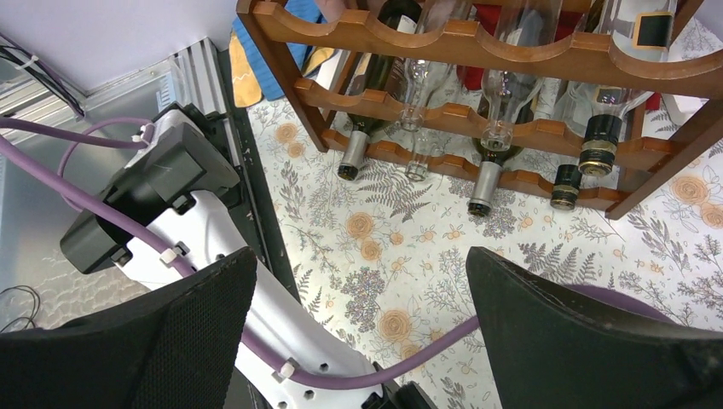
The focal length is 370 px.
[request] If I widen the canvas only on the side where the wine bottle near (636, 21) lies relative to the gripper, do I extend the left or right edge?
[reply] right
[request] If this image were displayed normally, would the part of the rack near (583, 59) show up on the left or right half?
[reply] right
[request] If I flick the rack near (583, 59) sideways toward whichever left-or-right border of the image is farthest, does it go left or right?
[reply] left
